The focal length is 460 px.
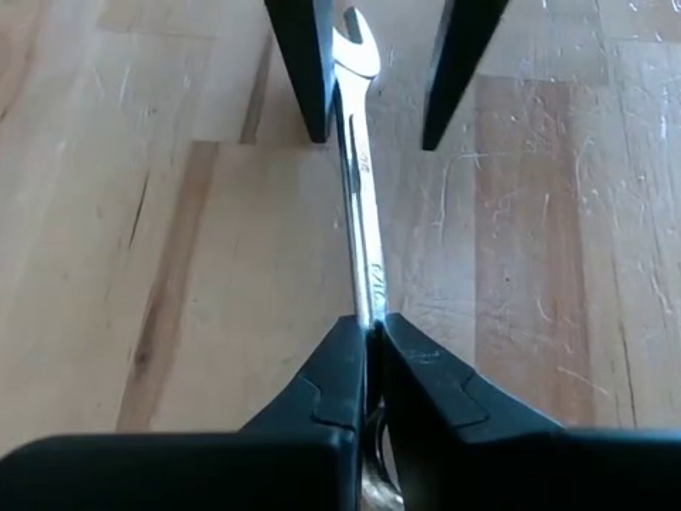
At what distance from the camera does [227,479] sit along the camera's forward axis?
3.6 centimetres

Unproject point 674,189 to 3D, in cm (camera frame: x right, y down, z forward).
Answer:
(7.7, -1.5, 10.8)

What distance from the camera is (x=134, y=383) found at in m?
0.095

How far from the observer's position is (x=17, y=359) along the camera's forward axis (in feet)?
0.313

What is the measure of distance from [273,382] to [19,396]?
0.053m

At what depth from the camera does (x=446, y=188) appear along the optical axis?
4.27 inches

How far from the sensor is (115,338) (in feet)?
0.320

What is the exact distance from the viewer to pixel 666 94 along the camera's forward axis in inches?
4.53

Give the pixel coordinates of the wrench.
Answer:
(361, 213)

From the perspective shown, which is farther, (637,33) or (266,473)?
(637,33)

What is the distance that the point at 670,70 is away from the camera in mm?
117

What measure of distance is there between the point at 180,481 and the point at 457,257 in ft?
0.261

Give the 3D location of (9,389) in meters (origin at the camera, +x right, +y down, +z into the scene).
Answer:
(-0.069, 0.028, 0.093)

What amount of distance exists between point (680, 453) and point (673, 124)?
105mm

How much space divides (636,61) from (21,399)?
0.164m

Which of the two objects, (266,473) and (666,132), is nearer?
(266,473)

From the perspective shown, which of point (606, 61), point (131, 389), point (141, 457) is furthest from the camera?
point (606, 61)

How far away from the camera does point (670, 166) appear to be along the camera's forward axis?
0.109 metres
